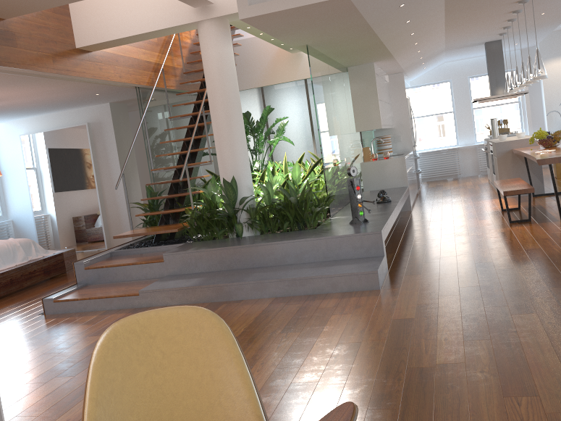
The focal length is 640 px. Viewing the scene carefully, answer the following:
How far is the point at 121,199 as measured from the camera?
10.4 meters

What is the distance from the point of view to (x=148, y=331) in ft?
6.66

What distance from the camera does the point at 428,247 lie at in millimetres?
6563

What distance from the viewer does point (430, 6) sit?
7.04 m

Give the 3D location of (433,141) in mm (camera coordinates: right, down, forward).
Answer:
(3441, -1544, 14631)

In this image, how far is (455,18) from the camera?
842 cm

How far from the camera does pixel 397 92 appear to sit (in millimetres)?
12067

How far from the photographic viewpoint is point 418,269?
5584 millimetres

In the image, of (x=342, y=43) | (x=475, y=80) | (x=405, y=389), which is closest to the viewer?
(x=405, y=389)

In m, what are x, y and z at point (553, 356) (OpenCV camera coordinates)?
(1.33, 0.71, 3.20)

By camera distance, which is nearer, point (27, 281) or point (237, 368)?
point (237, 368)

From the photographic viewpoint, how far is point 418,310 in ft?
14.2

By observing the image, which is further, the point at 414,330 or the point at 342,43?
the point at 342,43

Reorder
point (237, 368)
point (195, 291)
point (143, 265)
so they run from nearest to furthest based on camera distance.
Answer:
point (237, 368) < point (195, 291) < point (143, 265)

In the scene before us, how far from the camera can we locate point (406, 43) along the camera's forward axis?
8687mm

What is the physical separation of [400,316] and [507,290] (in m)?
0.85

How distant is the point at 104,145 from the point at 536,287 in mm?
7663

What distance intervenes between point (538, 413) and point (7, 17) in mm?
5245

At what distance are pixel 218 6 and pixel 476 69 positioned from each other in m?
9.24

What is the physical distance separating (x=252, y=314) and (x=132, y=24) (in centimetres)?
346

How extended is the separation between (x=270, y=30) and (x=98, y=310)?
2964mm

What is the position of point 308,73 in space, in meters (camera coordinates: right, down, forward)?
(0.46, -2.22, 10.49)

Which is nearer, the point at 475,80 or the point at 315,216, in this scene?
the point at 315,216
